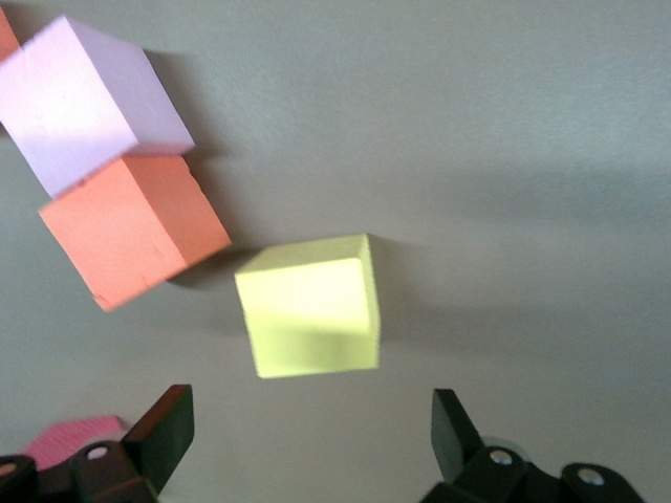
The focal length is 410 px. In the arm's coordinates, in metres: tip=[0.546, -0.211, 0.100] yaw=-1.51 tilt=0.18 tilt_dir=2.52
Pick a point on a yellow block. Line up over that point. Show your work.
Yellow block: at (311, 306)
Going straight down, the gripper lands at: (328, 356)
Gap right in the image ≈ -0.007 m
Gap up in the image ≈ 0.027 m
Image right, in the arm's axes = (cos(yaw), sin(yaw)) = (cos(-1.51), sin(-1.51)) = (0.061, -0.998)
Image up, in the arm's axes = (-sin(yaw), cos(yaw)) = (0.998, 0.061)
Move = gap right × image right + gap up × image up = -0.007 × (0.061, -0.998) + 0.027 × (0.998, 0.061) = (0.027, 0.009) m
New position = tip + move = (0.546, -0.211) + (0.027, 0.009) = (0.573, -0.202) m
Distance to move = √(0.027² + 0.009²) = 0.028 m
Lined up to begin with (within 0.02 m)? 0.028 ≥ 0.02, so no
